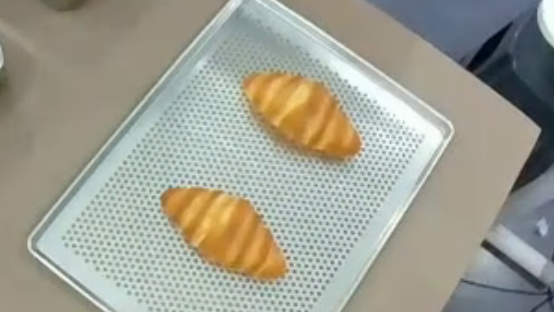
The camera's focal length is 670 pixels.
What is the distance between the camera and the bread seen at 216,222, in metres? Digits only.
0.663
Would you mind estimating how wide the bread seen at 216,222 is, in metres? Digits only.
0.071
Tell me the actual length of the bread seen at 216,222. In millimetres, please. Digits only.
128
